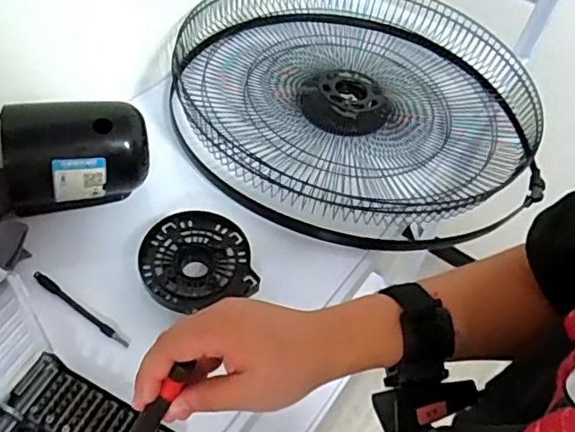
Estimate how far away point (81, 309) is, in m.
0.545
